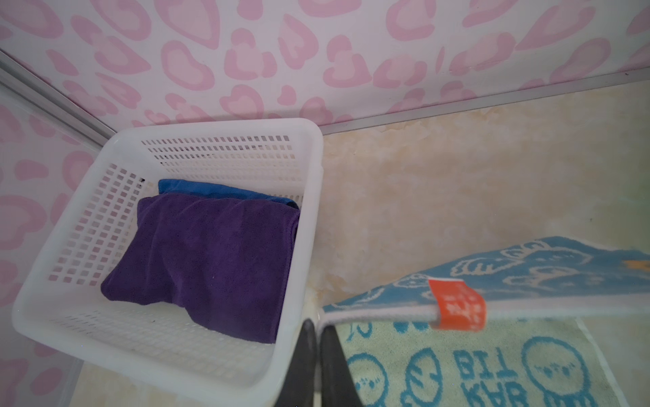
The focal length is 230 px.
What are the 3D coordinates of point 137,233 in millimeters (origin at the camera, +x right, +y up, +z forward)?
(-262, -42, 333)

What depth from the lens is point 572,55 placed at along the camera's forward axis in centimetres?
30.7

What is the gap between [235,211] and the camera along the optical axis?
1.054 feet

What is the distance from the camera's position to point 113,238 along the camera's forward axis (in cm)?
34.7

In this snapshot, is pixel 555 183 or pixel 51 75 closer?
pixel 555 183

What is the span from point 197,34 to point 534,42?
0.435 metres

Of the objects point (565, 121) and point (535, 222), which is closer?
point (535, 222)

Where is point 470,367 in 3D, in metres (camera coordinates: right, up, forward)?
(0.154, -0.153, 0.227)

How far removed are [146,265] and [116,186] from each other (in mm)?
137

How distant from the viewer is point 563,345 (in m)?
0.217

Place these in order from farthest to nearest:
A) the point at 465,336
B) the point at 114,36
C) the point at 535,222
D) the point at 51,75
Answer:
the point at 51,75, the point at 114,36, the point at 535,222, the point at 465,336

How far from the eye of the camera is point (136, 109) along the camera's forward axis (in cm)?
39.8

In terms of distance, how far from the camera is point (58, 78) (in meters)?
0.346

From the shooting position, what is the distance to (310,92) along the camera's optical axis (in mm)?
364

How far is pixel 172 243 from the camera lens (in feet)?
1.051

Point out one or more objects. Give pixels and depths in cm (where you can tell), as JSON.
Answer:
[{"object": "blue towel", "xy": [217, 190], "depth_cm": 37.2}, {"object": "white basket", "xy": [309, 211], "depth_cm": 22.0}, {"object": "orange tag", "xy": [457, 304]}, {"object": "purple towel", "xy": [211, 253], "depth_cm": 31.0}]

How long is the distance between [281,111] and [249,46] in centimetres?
10.9

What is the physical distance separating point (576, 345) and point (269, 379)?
28.4 centimetres
